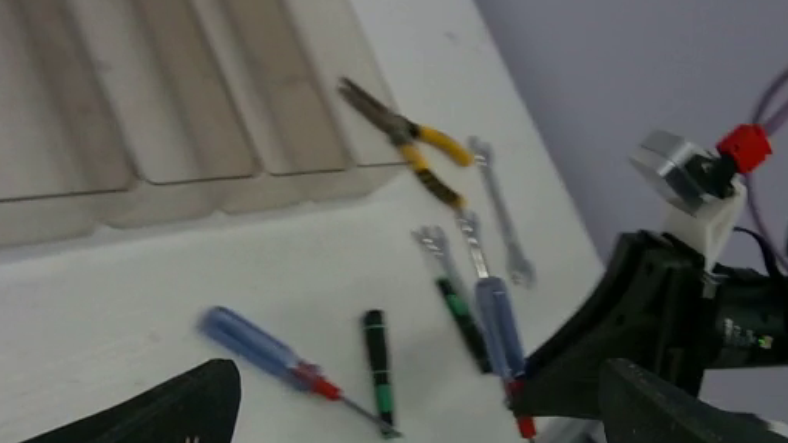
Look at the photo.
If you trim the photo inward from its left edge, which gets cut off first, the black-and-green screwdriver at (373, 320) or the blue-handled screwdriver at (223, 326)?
The blue-handled screwdriver

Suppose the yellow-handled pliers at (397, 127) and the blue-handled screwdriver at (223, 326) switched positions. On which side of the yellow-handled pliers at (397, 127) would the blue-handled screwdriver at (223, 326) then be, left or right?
Right

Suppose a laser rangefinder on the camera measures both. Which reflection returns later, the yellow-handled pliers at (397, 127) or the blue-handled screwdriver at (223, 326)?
The yellow-handled pliers

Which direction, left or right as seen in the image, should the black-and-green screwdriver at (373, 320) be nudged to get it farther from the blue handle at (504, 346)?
Left

